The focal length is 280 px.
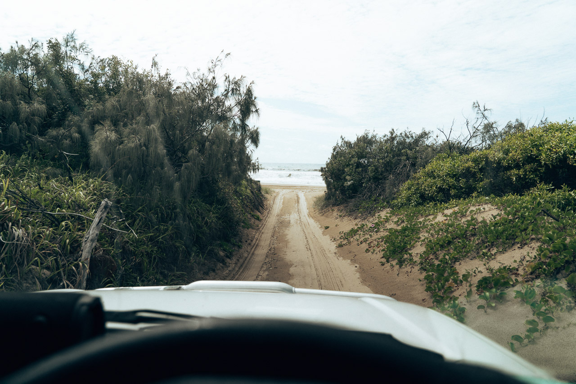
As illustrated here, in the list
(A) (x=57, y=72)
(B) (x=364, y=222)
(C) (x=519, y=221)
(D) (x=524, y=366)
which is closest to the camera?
(D) (x=524, y=366)

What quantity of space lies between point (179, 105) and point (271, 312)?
811 centimetres

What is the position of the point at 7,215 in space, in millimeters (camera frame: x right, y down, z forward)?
(-4146, 353, 4215)

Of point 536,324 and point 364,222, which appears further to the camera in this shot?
point 364,222

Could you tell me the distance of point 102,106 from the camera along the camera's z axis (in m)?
7.75

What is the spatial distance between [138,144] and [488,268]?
7.72m

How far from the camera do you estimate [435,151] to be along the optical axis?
12.9 m

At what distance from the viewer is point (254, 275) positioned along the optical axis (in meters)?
7.43

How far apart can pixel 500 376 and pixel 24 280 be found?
5366 mm

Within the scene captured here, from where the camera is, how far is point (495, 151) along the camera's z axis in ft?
28.6

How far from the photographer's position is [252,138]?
40.5 feet

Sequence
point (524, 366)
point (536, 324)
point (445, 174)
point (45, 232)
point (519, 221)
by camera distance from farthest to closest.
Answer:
1. point (445, 174)
2. point (519, 221)
3. point (45, 232)
4. point (536, 324)
5. point (524, 366)

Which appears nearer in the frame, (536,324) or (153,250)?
(536,324)

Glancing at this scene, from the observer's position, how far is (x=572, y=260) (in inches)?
162

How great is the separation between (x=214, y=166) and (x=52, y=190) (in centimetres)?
374

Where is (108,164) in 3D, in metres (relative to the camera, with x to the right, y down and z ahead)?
(-4.27, -0.64, 6.76)

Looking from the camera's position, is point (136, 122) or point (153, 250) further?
point (136, 122)

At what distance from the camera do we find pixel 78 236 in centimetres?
489

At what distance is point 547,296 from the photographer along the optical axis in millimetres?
3863

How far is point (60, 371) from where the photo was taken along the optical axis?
53cm

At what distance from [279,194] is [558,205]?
20.9m

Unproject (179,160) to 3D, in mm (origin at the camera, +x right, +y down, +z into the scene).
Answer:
(-3074, -904, 8055)

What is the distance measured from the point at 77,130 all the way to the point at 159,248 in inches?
165
